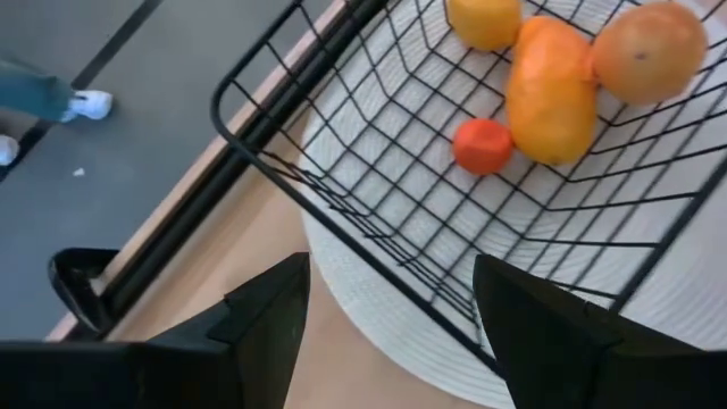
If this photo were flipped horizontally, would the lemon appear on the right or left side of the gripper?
Left.
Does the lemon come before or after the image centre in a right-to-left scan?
Before.
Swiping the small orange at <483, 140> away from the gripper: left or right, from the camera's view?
Right.
